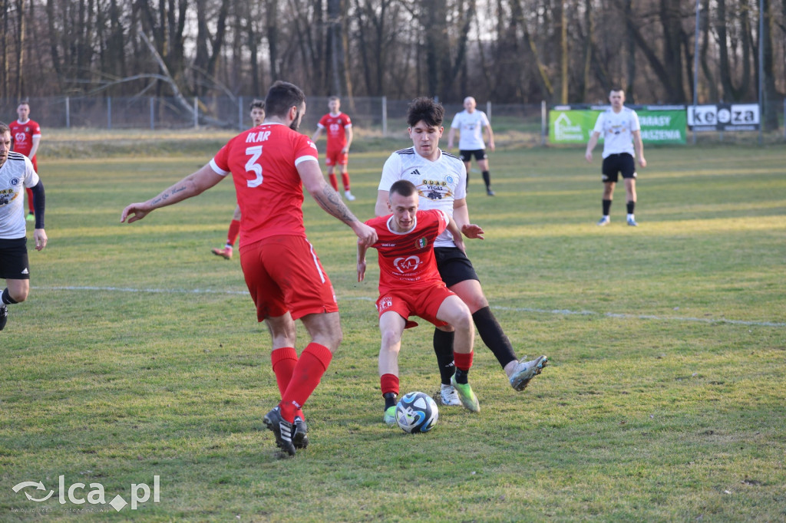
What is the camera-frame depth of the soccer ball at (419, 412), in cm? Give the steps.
Edge pixels: (395, 412), (438, 412)
Actual size across the line of sight: about 24.9 cm
Size in the image = 438 - 395 = 43 px
Focal length: about 1530 px
Distance from the camera = focal length * actual size / size in the image = 1530 * 24.9 / 43 = 886.0 cm
